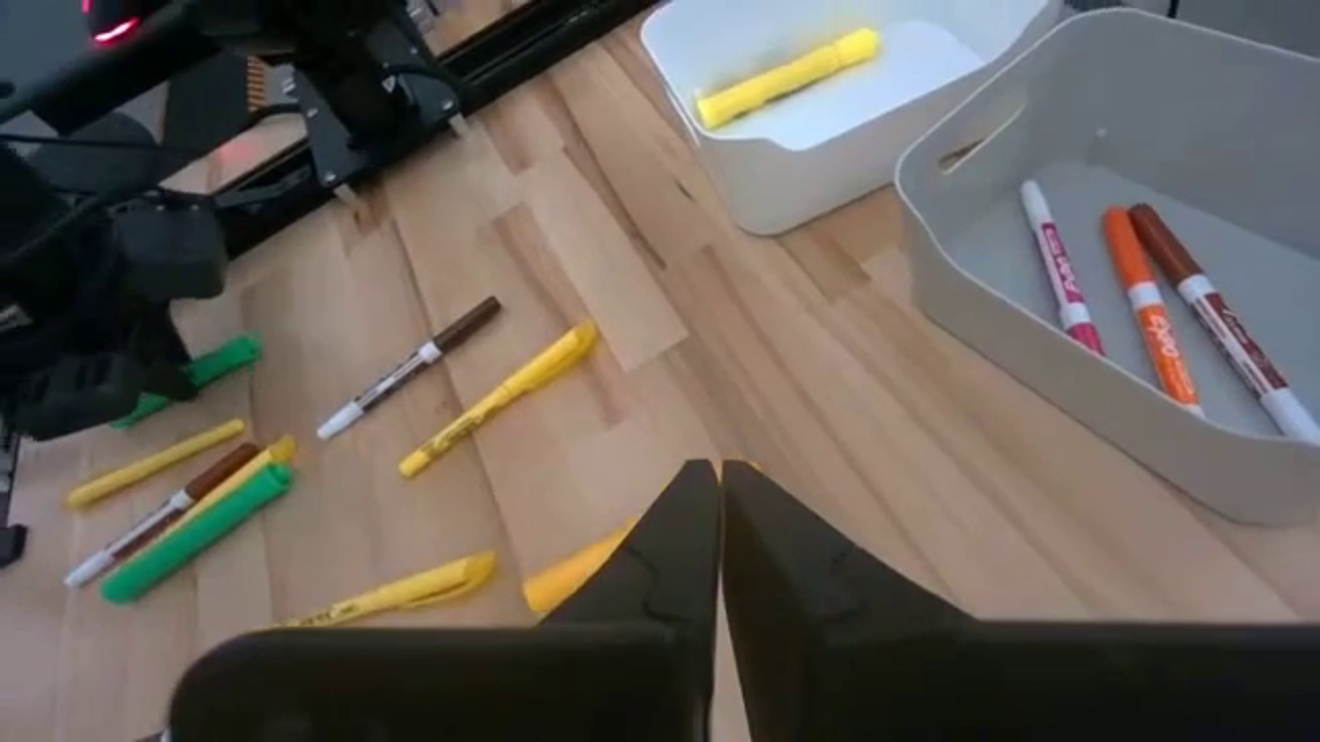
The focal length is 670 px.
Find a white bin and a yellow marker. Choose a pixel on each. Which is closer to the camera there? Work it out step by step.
White bin: at (799, 157), depth ≈ 33.4 cm
Yellow marker: at (570, 349), depth ≈ 37.7 cm
Comparison: 33.4 < 37.7
Answer: white bin
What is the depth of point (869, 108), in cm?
41.1
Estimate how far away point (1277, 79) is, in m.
0.258
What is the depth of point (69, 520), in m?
0.445
